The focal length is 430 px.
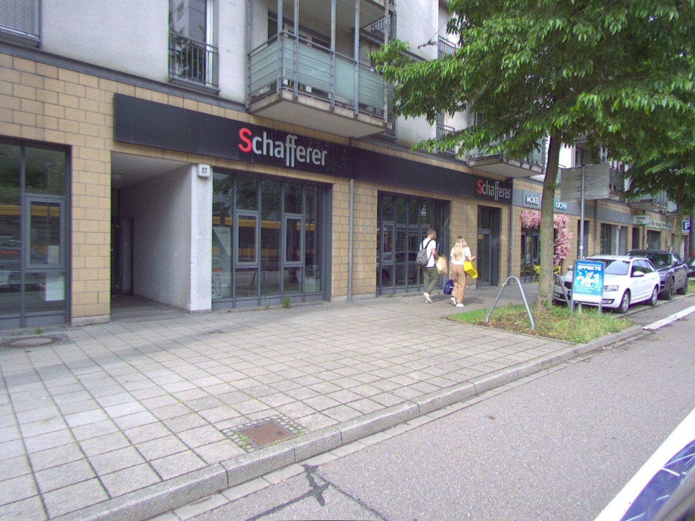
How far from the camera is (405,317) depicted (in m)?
9.01

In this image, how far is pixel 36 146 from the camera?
7.01 metres

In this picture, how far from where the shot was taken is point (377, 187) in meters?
12.1

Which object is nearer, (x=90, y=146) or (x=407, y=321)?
(x=90, y=146)

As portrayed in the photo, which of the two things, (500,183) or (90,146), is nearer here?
(90,146)

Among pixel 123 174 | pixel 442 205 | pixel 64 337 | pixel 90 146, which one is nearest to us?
pixel 64 337

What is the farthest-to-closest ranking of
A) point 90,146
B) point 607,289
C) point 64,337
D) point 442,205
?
1. point 442,205
2. point 607,289
3. point 90,146
4. point 64,337

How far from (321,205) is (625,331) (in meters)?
7.20

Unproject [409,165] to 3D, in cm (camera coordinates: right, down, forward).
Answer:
(182, -269, 1277)

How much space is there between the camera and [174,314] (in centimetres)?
856

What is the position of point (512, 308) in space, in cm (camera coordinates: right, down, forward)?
(375, 104, 1001)

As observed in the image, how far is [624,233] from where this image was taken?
28.3 m

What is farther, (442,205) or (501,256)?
(501,256)

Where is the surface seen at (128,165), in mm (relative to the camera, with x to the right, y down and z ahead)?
(-4642, -1937, 8923)

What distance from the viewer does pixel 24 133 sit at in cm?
656

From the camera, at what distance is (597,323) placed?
8616 mm

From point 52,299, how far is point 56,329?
2.45ft

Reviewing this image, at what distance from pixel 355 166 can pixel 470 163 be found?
5659 millimetres

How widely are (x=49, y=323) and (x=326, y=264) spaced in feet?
20.6

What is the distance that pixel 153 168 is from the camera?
30.2 ft

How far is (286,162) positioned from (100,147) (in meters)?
3.80

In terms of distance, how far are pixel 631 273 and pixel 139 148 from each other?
12.5 metres

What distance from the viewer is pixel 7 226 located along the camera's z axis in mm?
6774
